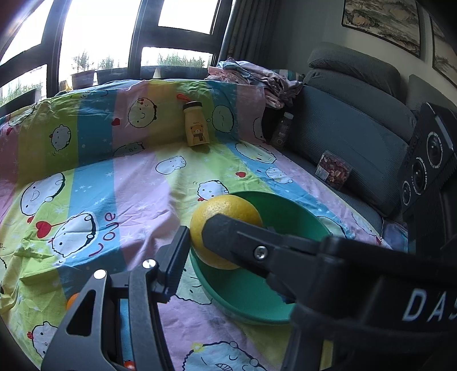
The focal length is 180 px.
1. What is the position of the snack packet expressed in the camera frame? Axes: x forward, y right, z down. Answer in metres.
0.541, 0.366, -0.048
